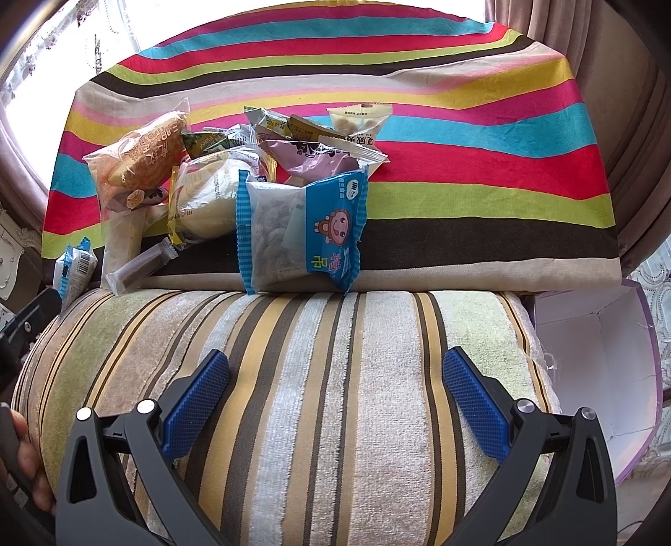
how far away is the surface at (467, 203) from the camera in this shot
203 mm.
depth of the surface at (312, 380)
101 mm.
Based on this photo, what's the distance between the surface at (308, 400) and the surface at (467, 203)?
204 mm.
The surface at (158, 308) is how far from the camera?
141 mm.
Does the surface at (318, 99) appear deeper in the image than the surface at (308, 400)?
Yep.
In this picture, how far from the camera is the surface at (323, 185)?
138 mm.
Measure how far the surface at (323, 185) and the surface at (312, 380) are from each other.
101 mm.
